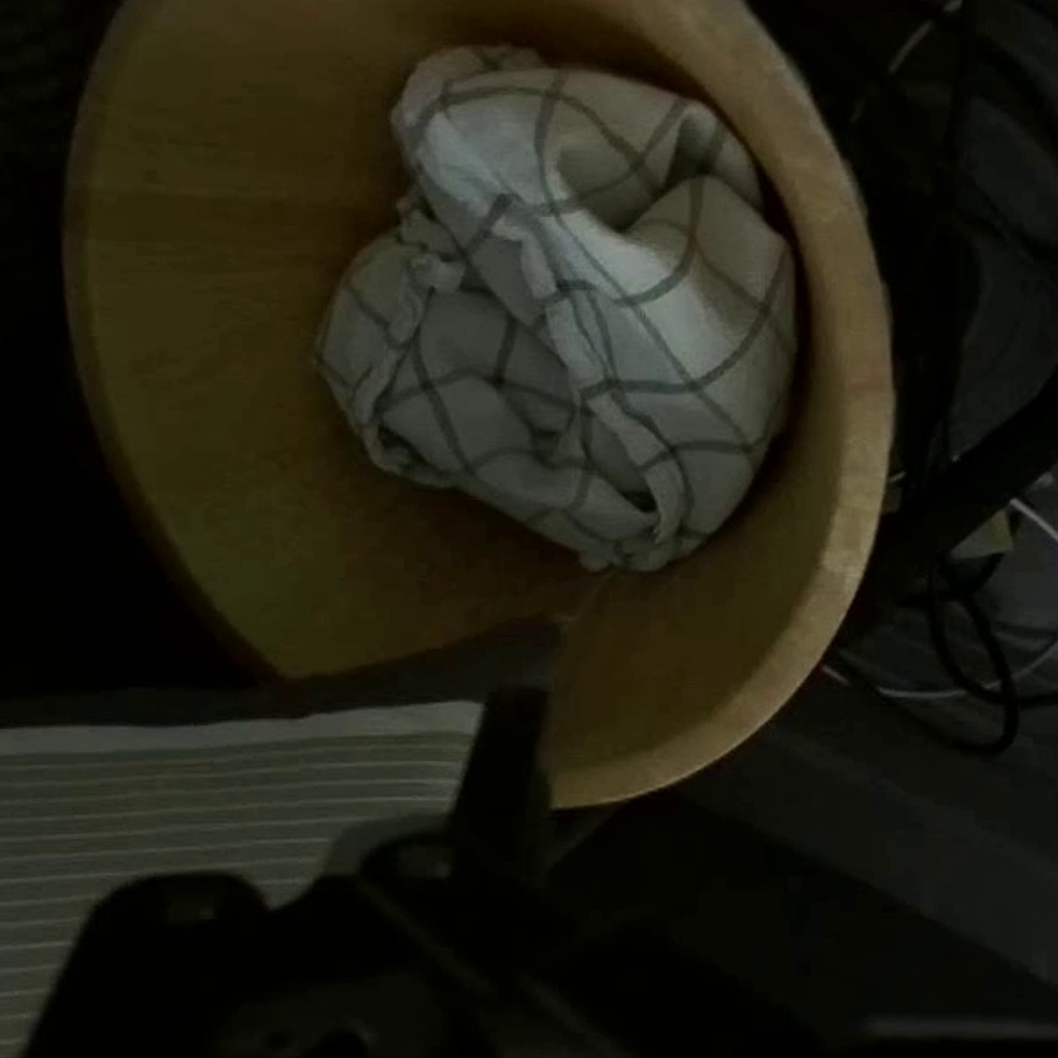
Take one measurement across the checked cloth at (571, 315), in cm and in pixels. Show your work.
Real size ≈ 16.6 cm
Edges: (506, 516), (647, 83)
Size in pixels = √((647 − 506)² + (516 − 83)²) = 455 px
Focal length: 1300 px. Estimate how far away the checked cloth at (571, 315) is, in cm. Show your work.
Distance = focal length × real size / size in pixels = 1300 × 16.6 / 455 = 47.4 cm
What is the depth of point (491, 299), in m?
0.492
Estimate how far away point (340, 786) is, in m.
0.369
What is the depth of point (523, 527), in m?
0.547
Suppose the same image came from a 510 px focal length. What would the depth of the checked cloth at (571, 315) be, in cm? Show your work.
Distance = focal length × real size / size in pixels = 510 × 16.6 / 455 = 18.6 cm
